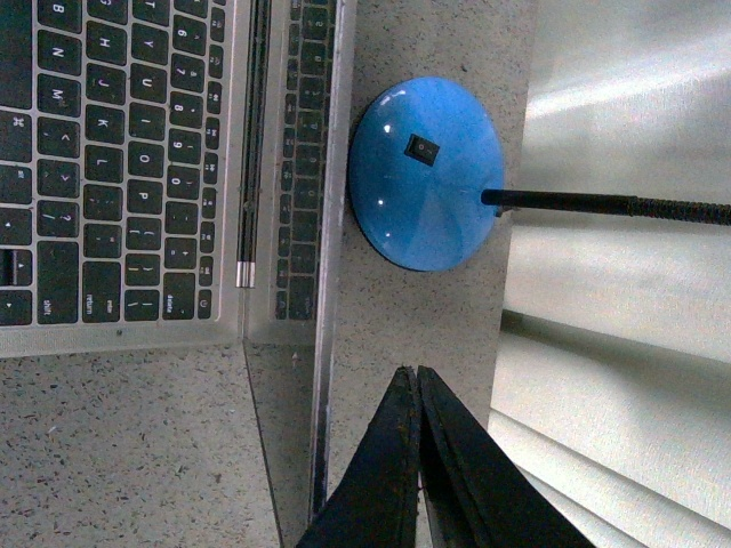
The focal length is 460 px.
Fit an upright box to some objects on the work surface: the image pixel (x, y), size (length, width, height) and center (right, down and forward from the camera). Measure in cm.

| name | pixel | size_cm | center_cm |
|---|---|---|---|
| blue round lid | [423, 156] | [13.4, 11.9, 3.4] | [4.6, -7.1, 32.2] |

